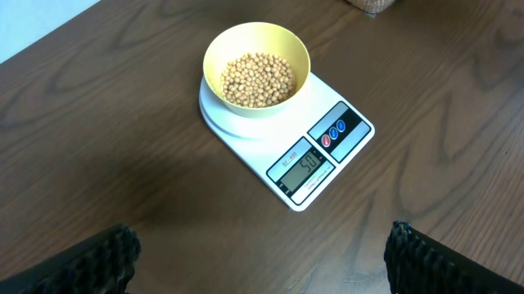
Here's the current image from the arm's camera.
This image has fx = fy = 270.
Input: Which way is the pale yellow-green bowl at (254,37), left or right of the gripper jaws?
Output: To reach the pale yellow-green bowl, the hand has to go left.
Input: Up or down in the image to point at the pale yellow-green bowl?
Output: For pointing at the pale yellow-green bowl, the required shift in the wrist image is up.
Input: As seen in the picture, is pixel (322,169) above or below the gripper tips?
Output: Pixel (322,169) appears above the gripper tips in the picture.
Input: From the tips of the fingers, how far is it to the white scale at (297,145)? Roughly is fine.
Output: Distance from the claw tips to the white scale is estimated at 0.23 m.
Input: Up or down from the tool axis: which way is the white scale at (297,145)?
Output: For pointing at the white scale at (297,145), the required vertical shift in the tool frame is down.
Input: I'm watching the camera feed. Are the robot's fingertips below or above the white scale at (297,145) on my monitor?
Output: In the photo, the robot's fingertips are below the white scale at (297,145).
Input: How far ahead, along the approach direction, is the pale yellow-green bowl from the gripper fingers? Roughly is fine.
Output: Projected onto the approach axis, the distance from the fingertips to the pale yellow-green bowl comes to 0.28 m.
